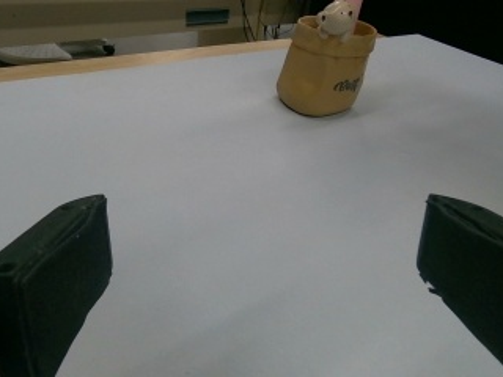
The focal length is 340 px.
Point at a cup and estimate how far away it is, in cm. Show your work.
Pixel: (324, 69)
Edge pixels: (291, 44), (365, 69)
Apparent size = sqrt((365 - 291)^2 + (69 - 44)^2) = 78 px
Actual size: about 7.5 cm
Distance = focal length * actual size / apparent size = 340 * 7.5 / 78 = 32.7 cm
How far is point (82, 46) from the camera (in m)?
1.910
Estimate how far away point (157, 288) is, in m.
0.174
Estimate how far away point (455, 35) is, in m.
0.856
